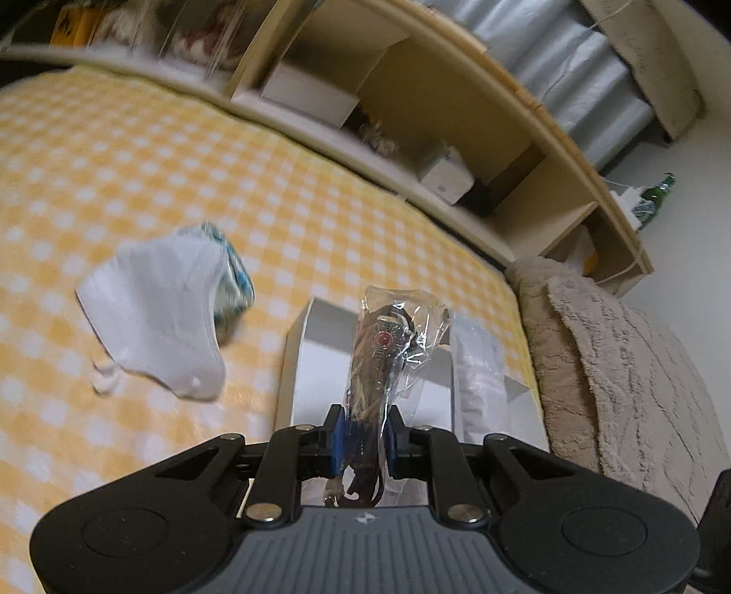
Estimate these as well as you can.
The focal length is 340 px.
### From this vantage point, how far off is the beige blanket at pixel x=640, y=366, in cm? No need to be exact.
Maybe 41 centimeters.

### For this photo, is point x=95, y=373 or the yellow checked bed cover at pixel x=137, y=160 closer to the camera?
Point x=95, y=373 is closer.

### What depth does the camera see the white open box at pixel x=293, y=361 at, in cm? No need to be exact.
It's roughly 25 centimeters from the lens.

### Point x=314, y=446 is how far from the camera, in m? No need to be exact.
Somewhere near 0.10 meters.

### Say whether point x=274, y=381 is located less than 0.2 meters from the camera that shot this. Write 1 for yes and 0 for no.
0

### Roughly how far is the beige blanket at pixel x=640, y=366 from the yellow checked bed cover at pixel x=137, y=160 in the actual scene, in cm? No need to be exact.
That's roughly 75 centimeters.

